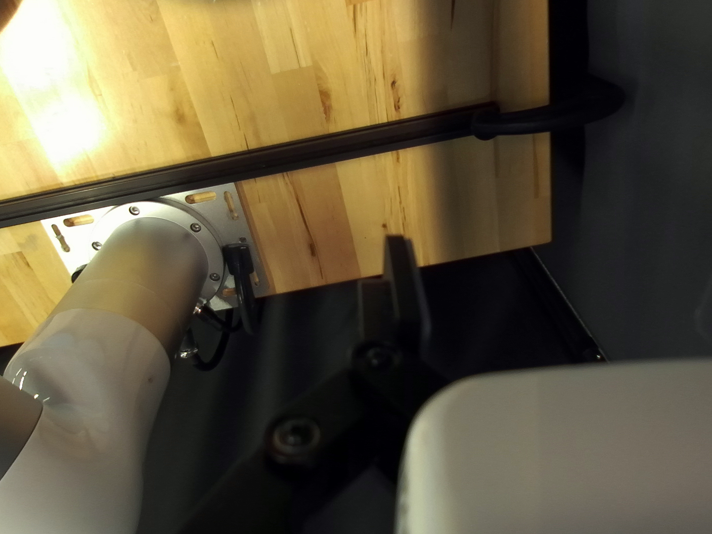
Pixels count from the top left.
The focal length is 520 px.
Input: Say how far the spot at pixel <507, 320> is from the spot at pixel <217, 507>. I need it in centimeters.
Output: 63.8
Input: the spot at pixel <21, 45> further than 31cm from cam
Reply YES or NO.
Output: YES
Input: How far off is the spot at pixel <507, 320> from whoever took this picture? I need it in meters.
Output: 0.684
